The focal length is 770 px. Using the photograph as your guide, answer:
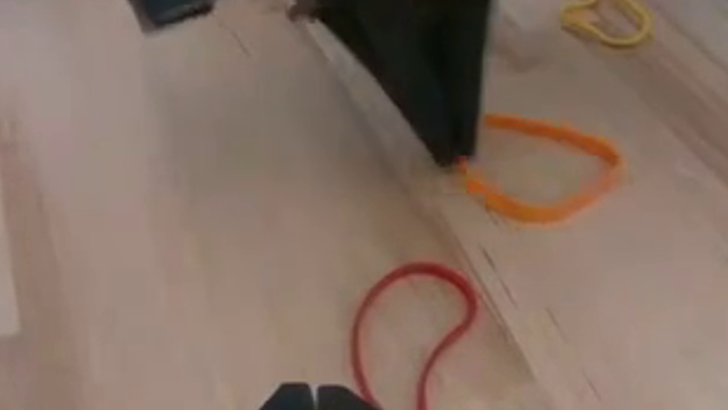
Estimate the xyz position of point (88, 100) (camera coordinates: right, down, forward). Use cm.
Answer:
(-10.9, -4.2, 29.5)

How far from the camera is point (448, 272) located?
0.251m

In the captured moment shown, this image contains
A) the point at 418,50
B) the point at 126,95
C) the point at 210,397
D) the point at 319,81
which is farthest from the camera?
the point at 319,81

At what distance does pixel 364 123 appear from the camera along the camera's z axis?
30.3 cm

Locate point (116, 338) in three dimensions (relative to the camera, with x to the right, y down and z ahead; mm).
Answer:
(-73, 39, 215)

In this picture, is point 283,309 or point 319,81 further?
point 319,81

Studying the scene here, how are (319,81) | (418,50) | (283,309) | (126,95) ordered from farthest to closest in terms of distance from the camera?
1. (319,81)
2. (126,95)
3. (418,50)
4. (283,309)

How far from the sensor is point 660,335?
9.57 inches

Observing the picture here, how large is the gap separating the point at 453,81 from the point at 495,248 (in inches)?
2.30

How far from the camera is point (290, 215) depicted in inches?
10.29

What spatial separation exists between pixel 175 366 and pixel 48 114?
13.0 centimetres

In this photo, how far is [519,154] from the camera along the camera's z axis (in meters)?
0.300

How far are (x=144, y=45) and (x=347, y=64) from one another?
87mm

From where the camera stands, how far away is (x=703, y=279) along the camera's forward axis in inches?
10.36

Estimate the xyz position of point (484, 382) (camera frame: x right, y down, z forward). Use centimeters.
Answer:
(3.4, 5.1, 22.2)

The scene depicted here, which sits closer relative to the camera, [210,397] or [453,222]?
[210,397]

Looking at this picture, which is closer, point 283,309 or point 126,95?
point 283,309

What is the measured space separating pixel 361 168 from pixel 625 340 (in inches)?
4.17

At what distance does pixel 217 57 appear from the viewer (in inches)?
12.83

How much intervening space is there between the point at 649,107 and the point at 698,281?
0.311ft

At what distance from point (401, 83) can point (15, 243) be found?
13.9 centimetres

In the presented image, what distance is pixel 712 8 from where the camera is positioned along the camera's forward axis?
0.398 metres

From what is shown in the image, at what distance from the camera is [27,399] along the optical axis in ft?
0.644
